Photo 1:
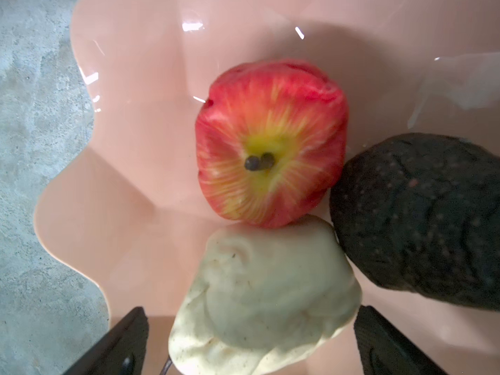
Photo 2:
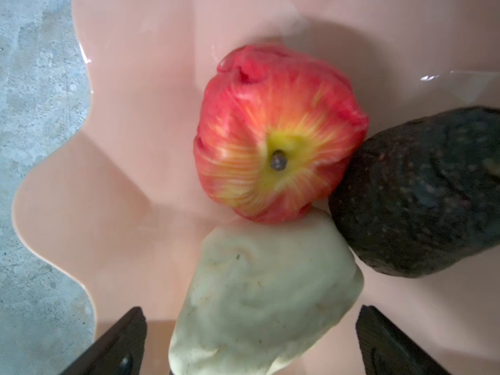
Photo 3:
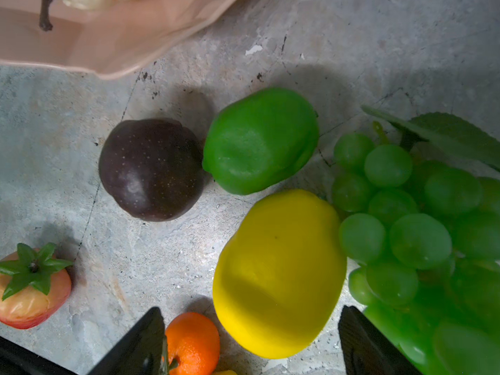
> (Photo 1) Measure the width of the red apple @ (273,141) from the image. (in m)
roughly 0.056 metres
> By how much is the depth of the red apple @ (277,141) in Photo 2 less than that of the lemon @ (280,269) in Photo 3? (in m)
0.023 metres
